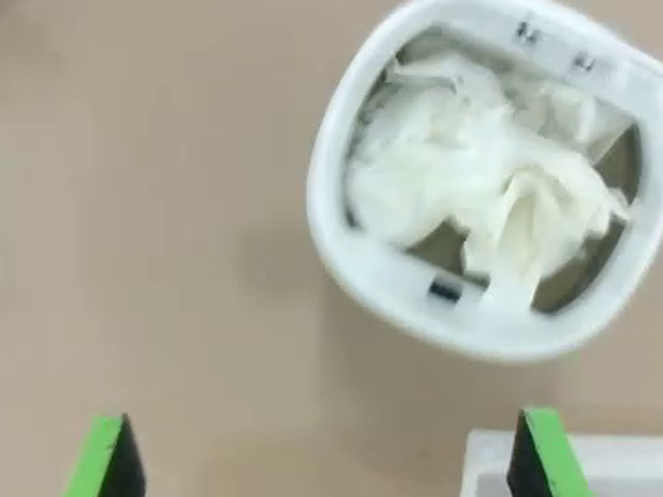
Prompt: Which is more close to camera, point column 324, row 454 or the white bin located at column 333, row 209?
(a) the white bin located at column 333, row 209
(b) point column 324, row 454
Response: a

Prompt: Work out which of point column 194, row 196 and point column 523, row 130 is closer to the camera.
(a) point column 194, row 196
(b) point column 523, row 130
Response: b

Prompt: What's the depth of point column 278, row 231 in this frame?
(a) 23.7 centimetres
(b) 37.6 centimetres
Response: b

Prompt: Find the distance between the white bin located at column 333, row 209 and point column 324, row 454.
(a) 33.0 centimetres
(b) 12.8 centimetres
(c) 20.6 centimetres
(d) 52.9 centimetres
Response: c

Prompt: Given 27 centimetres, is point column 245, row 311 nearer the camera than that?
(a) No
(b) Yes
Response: a

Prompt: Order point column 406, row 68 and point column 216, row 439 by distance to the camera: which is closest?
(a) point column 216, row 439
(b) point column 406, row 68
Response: b

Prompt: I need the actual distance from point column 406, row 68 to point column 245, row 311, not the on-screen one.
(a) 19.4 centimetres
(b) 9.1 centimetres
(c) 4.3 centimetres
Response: a

